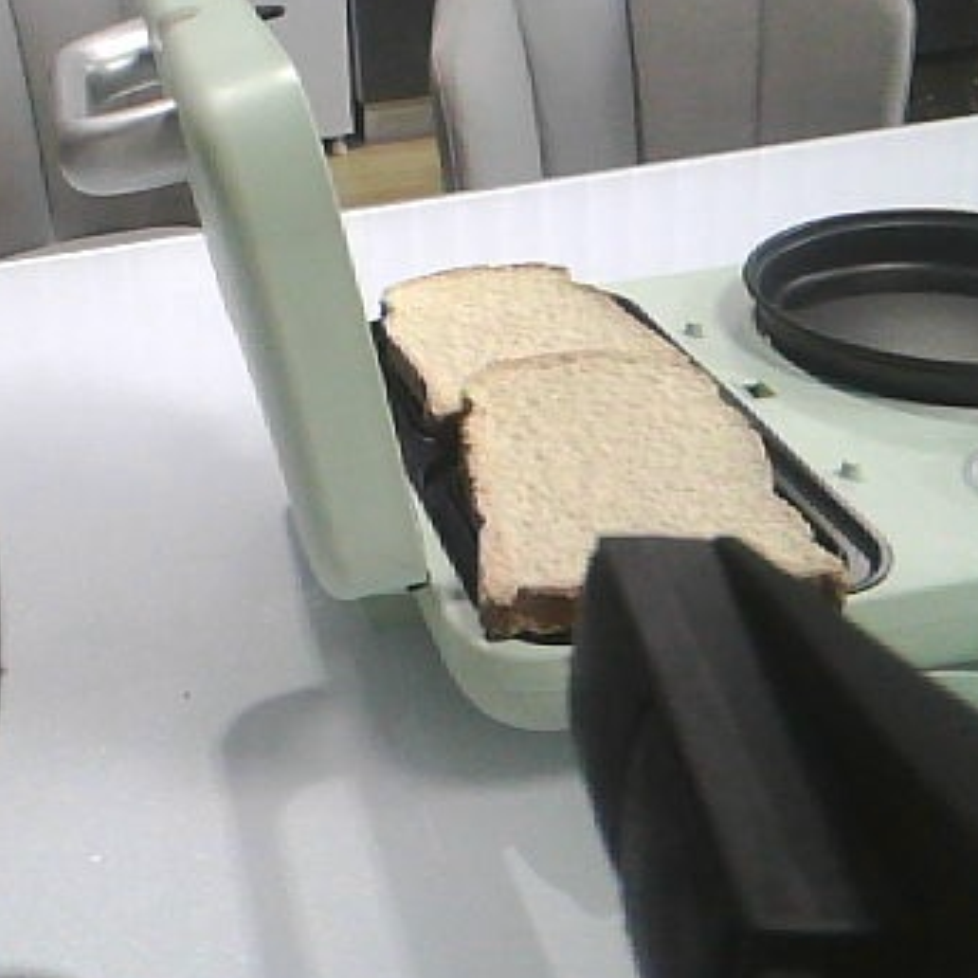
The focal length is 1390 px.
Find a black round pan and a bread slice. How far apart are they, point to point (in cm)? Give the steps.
Black round pan: pixel (928, 305), depth ≈ 62.6 cm
Bread slice: pixel (587, 447), depth ≈ 48.1 cm
Difference across the image ≈ 18.8 cm
Depth difference = 62.6 - 48.1 = 14.5 cm
Distance = √(difference across the image² + depth difference²) = √(18.8² + 14.5²) = 23.7 cm
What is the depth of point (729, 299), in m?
0.64
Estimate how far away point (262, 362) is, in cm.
36.4
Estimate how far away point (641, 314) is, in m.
0.63
